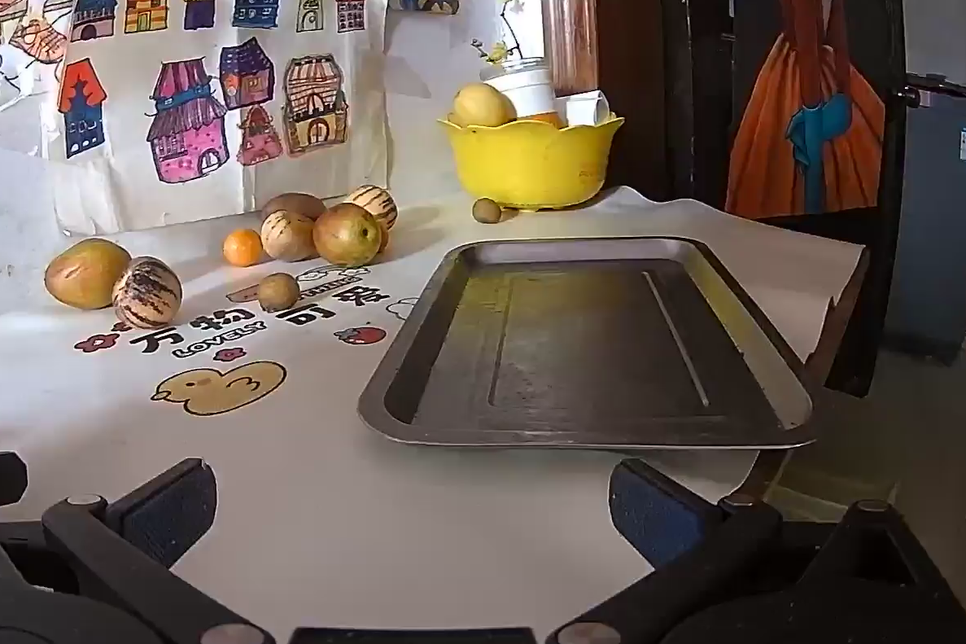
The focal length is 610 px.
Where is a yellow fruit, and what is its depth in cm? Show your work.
Pixel: (485, 105)
Opposite edges: (452, 105), (513, 105)
Apparent size = 513 - 452 = 61 px
Actual size: about 6.2 cm
Distance = focal length * actual size / apparent size = 610 * 6.2 / 61 = 62.0 cm
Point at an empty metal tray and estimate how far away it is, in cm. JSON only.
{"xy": [585, 343], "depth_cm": 32.7}
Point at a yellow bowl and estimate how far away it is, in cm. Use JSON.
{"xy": [528, 164], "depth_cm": 59.9}
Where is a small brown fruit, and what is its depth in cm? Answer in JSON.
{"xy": [277, 292], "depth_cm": 40.0}
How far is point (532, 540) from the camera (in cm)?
18.8
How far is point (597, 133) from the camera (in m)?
0.592
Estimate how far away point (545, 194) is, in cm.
62.1
